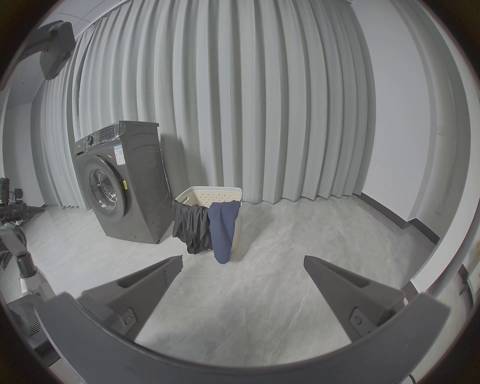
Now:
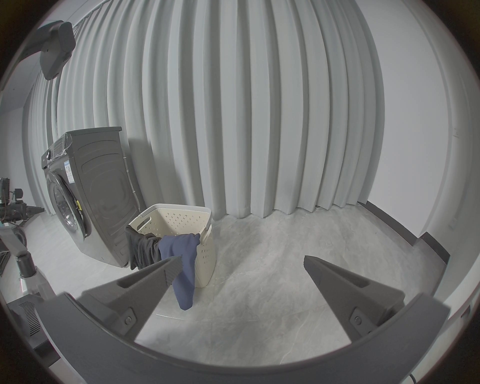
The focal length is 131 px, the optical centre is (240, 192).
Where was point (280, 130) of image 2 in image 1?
[287, 132]
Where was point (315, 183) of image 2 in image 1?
[316, 175]
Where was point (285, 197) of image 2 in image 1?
[291, 186]
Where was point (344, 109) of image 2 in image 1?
[339, 115]
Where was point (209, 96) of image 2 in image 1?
[233, 103]
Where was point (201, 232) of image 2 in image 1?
[239, 200]
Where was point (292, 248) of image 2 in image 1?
[299, 224]
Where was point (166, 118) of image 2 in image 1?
[195, 119]
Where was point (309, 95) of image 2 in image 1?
[311, 104]
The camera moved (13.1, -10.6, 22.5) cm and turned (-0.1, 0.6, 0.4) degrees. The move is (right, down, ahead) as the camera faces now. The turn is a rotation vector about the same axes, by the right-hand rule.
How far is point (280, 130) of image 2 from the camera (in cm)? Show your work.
Match in image 1: (287, 132)
Lens distortion: too large to triangulate
Depth: about 89.1 cm
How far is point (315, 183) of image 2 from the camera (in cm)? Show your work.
Match in image 1: (316, 175)
Lens distortion: too large to triangulate
Depth: about 99.9 cm
